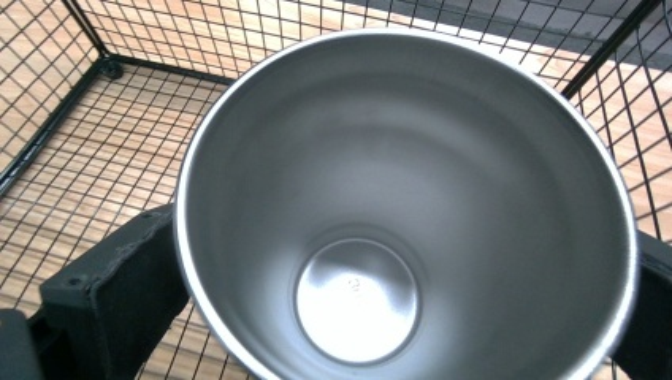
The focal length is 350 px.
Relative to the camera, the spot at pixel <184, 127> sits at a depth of 246 mm.
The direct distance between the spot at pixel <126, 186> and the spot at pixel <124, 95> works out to 81 mm.
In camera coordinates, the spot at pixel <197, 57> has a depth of 281 mm.
